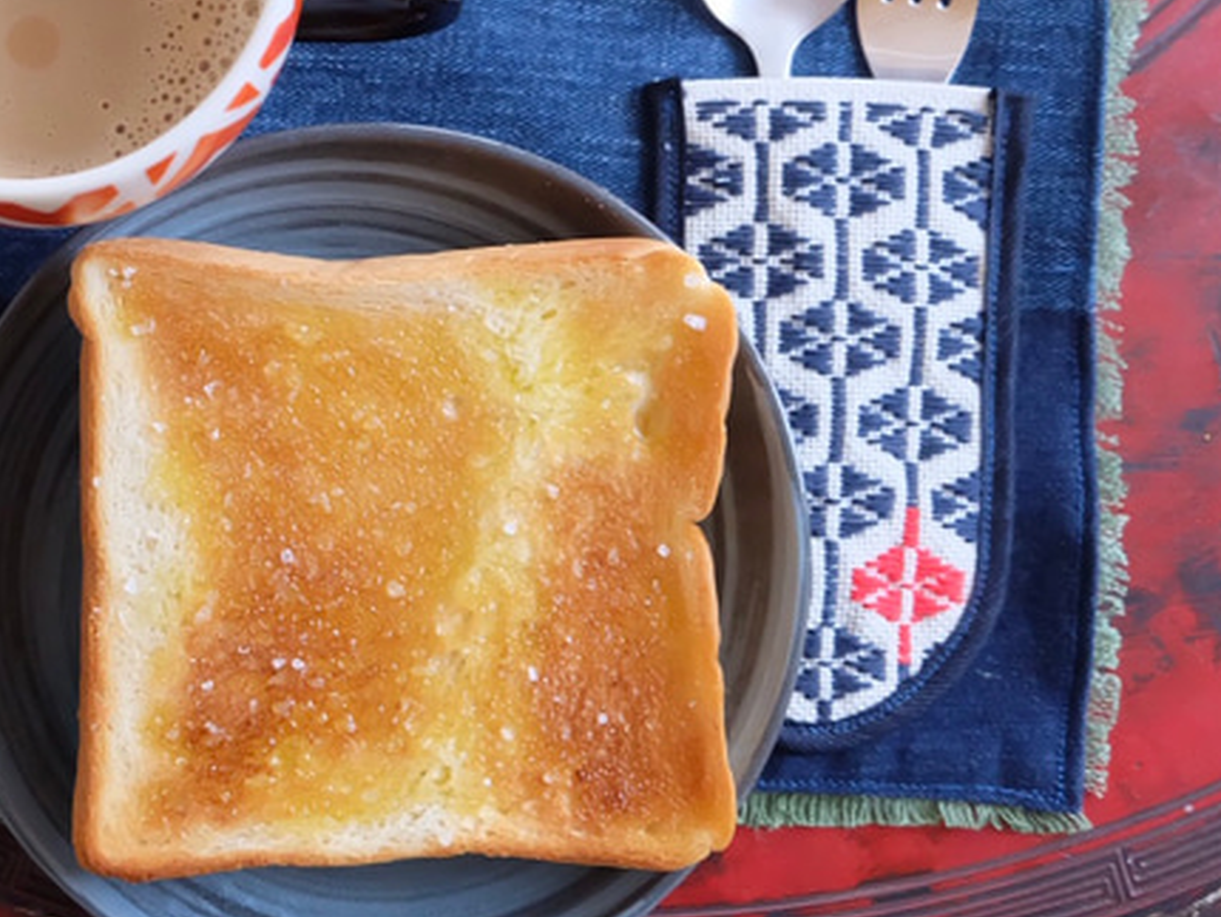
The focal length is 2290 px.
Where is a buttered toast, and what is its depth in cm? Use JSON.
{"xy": [401, 557], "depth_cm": 42.3}
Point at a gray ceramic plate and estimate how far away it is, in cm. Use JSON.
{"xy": [38, 586], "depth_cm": 43.8}
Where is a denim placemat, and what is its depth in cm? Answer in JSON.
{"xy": [597, 114], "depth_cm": 45.0}
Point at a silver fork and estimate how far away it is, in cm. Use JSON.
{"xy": [935, 7], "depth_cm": 44.8}
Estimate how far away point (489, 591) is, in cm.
42.6
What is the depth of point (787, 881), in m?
0.457
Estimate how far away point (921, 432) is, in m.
0.450
